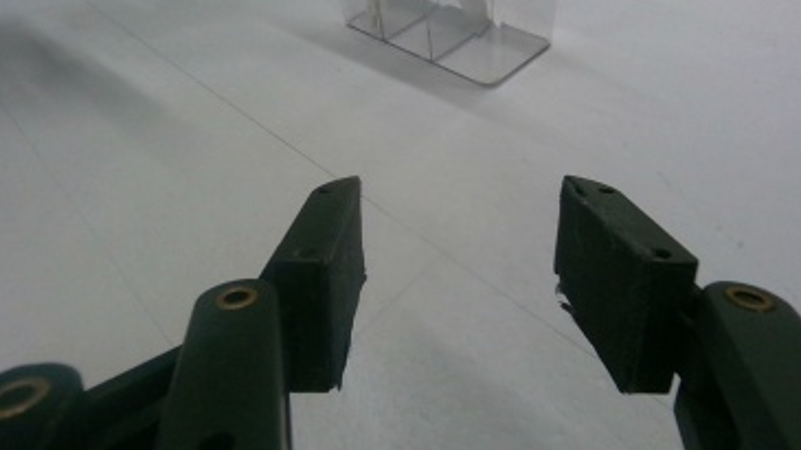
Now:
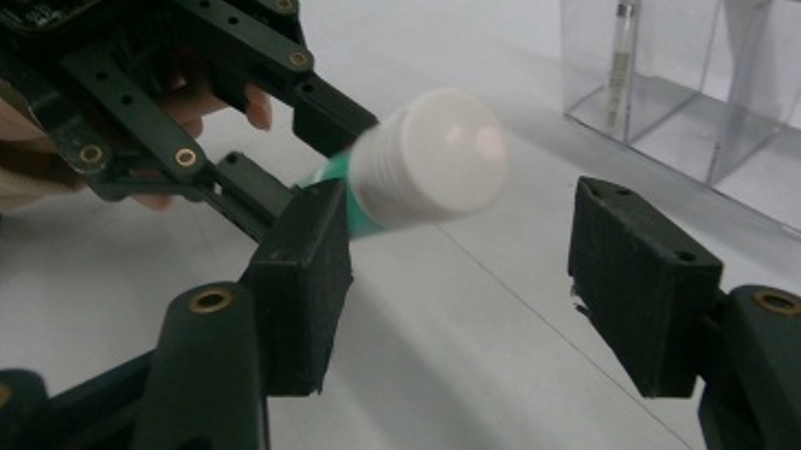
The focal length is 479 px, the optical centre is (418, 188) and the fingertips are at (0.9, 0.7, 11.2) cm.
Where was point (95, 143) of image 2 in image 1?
out of view
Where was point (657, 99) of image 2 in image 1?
[408, 10]
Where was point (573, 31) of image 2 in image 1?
out of view
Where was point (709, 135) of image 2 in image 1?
[441, 31]
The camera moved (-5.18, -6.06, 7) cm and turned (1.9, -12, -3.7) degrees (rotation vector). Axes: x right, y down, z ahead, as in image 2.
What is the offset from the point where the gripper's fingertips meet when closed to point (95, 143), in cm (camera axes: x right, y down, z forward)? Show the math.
Match in image 1: out of view, so can't triangulate
Depth by eye ≈ 12.1 cm
Right of the camera = (x - centre x) * depth / focal length = (95 - 418) * 12.1 / 479 = -8.2 cm
Down from the camera = (y - centre y) * depth / focal length = (143 - 188) * 12.1 / 479 = -1.1 cm
Offset = (right, down, depth) - fingertips = (-8.2, -1.1, 12.1) - (0.9, 0.7, 11.2) = (-9.1, -1.8, 0.9) cm
Between the fingers? no
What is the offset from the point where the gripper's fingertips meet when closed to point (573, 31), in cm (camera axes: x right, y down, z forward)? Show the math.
Match in image 1: out of view, so can't triangulate
Depth by eye ≈ 21.9 cm
Right of the camera = (x - centre x) * depth / focal length = (573 - 418) * 21.9 / 479 = 7.1 cm
Down from the camera = (y - centre y) * depth / focal length = (31 - 188) * 21.9 / 479 = -7.2 cm
Offset = (right, down, depth) - fingertips = (7.1, -7.2, 21.9) - (0.9, 0.7, 11.2) = (6.2, -7.9, 10.7) cm
Between the fingers? no
